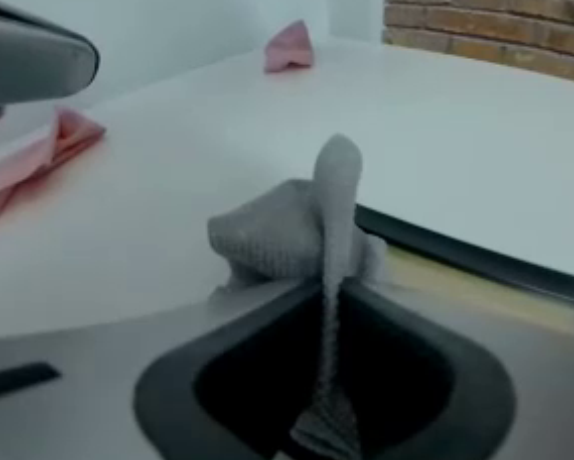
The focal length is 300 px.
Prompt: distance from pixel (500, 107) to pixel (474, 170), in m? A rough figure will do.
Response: The distance is about 0.13 m.

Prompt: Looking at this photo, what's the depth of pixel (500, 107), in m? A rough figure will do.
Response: The camera is 0.25 m from pixel (500, 107).

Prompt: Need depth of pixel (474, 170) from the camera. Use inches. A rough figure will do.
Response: About 7 in.

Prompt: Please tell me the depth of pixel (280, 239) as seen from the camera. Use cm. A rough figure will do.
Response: Somewhere near 13 cm.

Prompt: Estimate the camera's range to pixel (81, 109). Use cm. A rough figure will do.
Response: I'd say 42 cm.

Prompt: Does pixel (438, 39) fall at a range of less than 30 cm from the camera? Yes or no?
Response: No.

